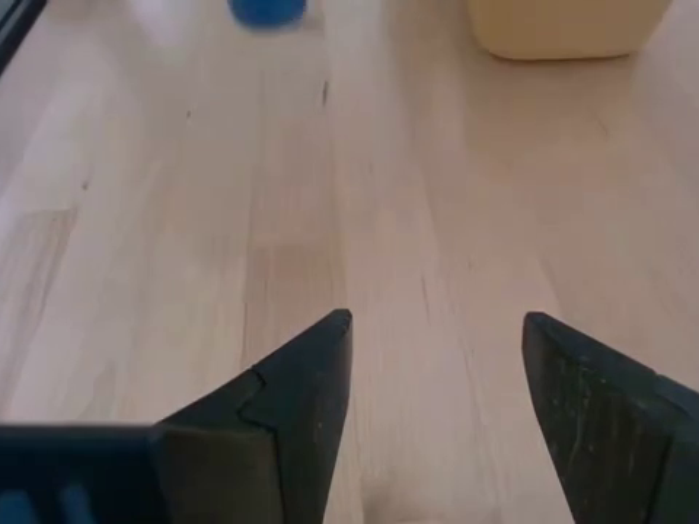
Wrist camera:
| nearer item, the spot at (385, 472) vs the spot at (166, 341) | the spot at (385, 472) |
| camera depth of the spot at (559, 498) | 15.7 cm |
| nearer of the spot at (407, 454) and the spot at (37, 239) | the spot at (407, 454) |
